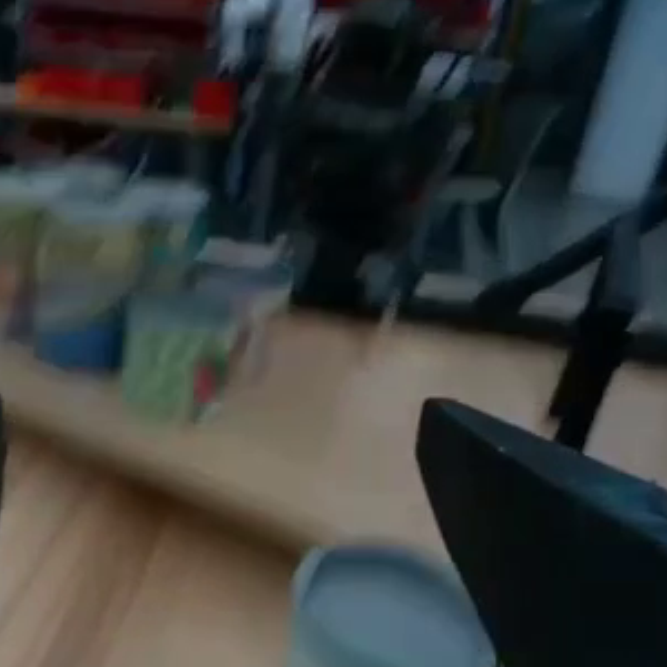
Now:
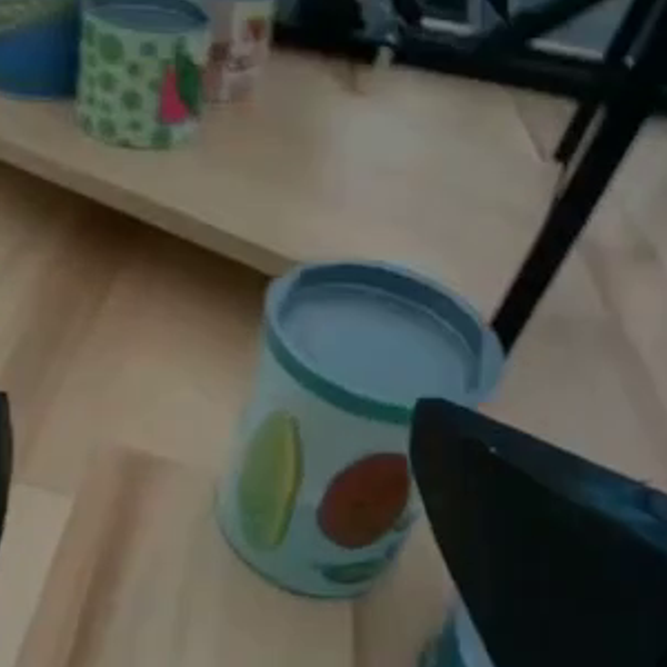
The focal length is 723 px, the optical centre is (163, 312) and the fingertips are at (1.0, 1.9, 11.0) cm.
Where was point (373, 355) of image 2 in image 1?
[395, 632]
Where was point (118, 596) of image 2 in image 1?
out of view
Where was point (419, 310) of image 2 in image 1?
[431, 586]
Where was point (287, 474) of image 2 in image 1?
out of view
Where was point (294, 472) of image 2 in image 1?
out of view
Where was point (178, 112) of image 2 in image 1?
[209, 394]
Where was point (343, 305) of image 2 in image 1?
[365, 584]
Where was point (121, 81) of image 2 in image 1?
[159, 369]
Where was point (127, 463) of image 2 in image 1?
out of view
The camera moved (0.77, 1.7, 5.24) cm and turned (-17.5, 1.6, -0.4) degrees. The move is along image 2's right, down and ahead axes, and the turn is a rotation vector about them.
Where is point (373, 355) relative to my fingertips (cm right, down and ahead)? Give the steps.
In image 1: (395, 632)
Lens distortion: small
With the camera's turn undone = (395, 632) rotated by (17.5, -1.6, 0.4) degrees = (354, 393)
Shift in y = 393 - 355 = 38 px
Pixels from centre = 393 - 312 = 81 px
Depth = (focal length · move down - pixels from centre · move ahead) / shift = (723 · 1.7 - 81 · 5.24) / 38 = (1229.1 - 424.44) / 38 = 804.66 / 38 = 21.2 cm
Right of the camera = (x - centre x) · depth / focal length = (373 - 163) · 21.2 / 723 = 6.2 cm
Down from the camera = (y - centre y) · depth / focal length = (355 - 312) · 21.2 / 723 = 1.3 cm
From the fingertips = (right, down, depth) - fingertips = (6.2, 1.3, 21.2) - (1.0, 1.9, 11.0) = (5.2, -0.6, 10.2) cm
Would closing now pinch that exact spot? no
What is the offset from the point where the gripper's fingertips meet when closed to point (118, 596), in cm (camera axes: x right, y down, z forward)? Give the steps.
In image 1: out of view, so can't triangulate
Depth by eye ≈ 21.9 cm
Right of the camera = (x - centre x) · depth / focal length = (118 - 163) · 21.9 / 723 = -1.4 cm
Down from the camera = (y - centre y) · depth / focal length = (596 - 312) · 21.9 / 723 = 8.6 cm
From the fingertips = (right, down, depth) - fingertips = (-1.4, 8.6, 21.9) - (1.0, 1.9, 11.0) = (-2.4, 6.7, 10.9) cm
Would closing now pinch that exact spot? no
